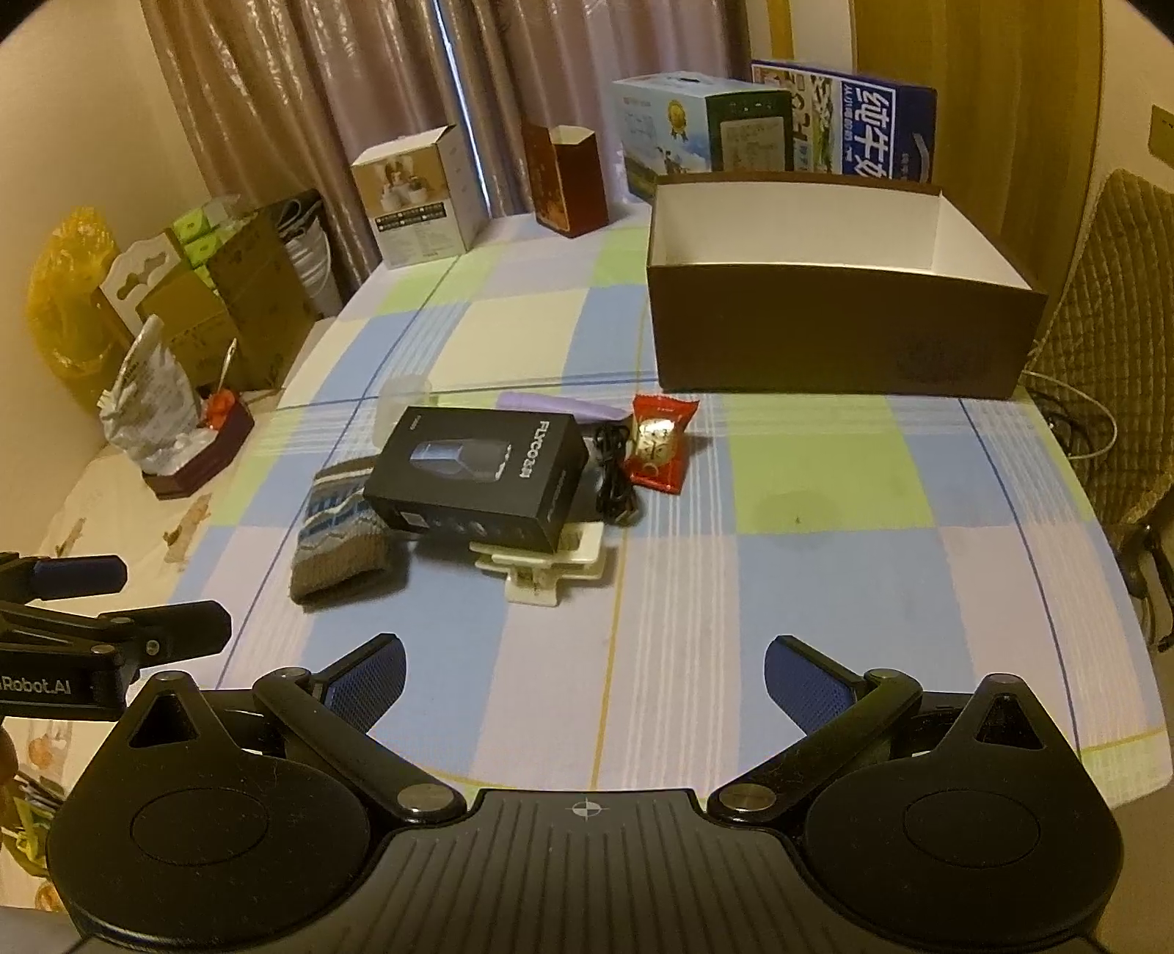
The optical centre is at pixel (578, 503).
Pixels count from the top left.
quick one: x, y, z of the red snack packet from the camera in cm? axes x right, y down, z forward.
(5.4, -4.9, 38.9)
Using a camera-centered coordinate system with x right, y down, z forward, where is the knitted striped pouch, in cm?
(-17.7, 1.9, 36.8)
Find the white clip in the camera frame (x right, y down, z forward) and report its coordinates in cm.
(-2.5, 3.4, 33.3)
